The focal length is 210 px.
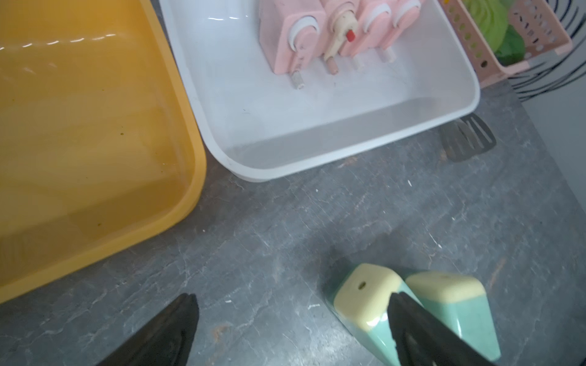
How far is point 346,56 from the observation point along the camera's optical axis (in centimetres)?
32.0

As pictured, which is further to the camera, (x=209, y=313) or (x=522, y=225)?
(x=522, y=225)

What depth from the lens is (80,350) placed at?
0.17 m

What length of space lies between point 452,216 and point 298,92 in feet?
0.92

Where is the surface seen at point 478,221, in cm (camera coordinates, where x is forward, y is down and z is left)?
(31.5, 5.5, -28.2)

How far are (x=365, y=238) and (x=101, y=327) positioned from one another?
278 mm

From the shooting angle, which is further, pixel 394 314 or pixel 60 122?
pixel 60 122

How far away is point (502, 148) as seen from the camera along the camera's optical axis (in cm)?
36.8

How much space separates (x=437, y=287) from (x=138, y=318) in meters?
0.28

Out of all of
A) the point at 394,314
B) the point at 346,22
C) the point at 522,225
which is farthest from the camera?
the point at 522,225

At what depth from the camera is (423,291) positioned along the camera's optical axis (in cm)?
20.0

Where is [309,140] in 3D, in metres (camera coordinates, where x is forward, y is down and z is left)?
(0.272, -0.052, -0.021)

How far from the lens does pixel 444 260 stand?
0.28 m

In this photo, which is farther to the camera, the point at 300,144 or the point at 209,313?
the point at 300,144

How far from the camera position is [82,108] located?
211mm

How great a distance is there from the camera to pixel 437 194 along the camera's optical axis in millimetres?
308

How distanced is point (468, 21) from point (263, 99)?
0.30 meters

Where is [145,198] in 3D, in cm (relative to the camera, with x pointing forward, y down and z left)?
(20.7, 1.5, 15.0)

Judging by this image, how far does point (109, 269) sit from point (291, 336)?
0.19 metres

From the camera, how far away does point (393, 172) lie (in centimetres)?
29.7

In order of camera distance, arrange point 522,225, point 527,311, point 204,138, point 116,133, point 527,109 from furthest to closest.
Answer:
point 527,109, point 522,225, point 527,311, point 116,133, point 204,138

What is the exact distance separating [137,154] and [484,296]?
0.36m

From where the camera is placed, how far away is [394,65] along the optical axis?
0.34m
